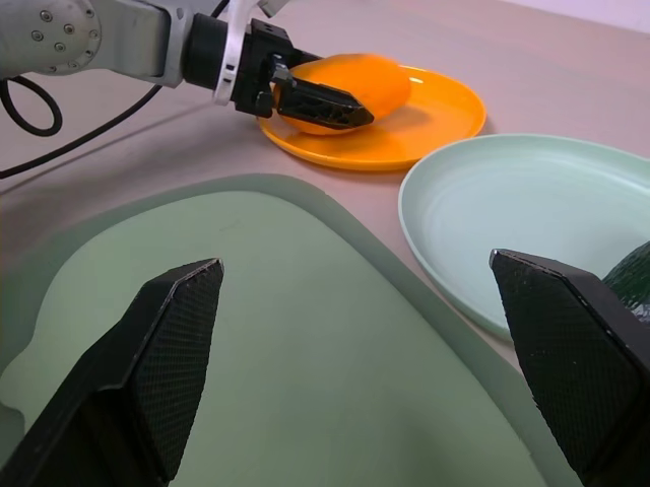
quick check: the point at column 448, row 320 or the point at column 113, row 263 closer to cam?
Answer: point at column 448, row 320
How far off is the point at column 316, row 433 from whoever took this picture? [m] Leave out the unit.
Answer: 0.154
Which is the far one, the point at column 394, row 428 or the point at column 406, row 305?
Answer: point at column 406, row 305
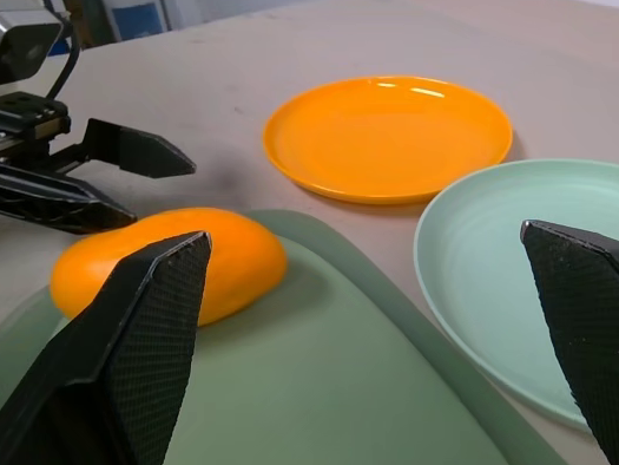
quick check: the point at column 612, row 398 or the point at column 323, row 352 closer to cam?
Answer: point at column 612, row 398
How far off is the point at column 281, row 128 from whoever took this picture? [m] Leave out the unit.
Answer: 0.394
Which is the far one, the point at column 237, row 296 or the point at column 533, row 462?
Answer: point at column 237, row 296
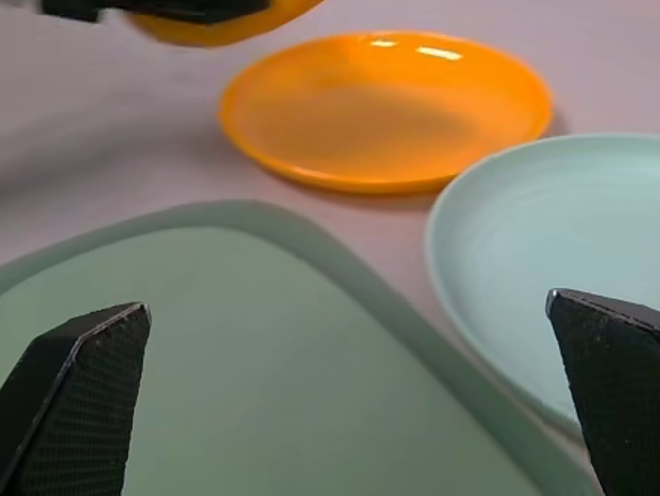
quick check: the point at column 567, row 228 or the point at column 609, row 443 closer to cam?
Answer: point at column 609, row 443
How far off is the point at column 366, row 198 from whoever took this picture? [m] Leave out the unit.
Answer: 0.303
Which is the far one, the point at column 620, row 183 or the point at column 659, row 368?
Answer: point at column 620, row 183
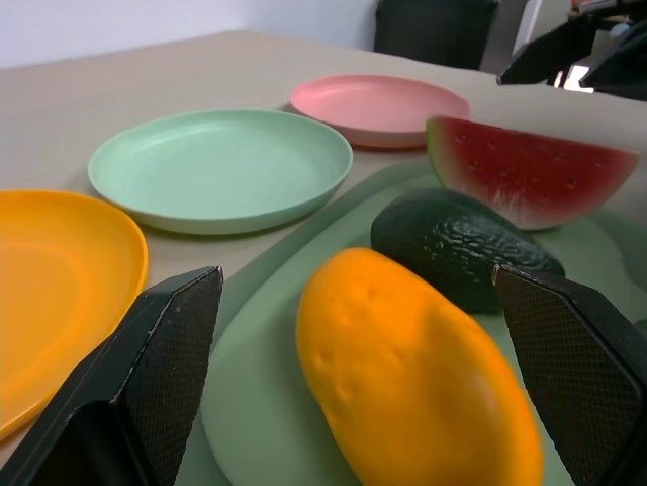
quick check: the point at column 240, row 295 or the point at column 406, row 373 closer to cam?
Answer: point at column 406, row 373
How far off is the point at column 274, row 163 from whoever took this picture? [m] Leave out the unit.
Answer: 0.325
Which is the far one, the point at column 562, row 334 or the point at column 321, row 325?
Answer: point at column 321, row 325
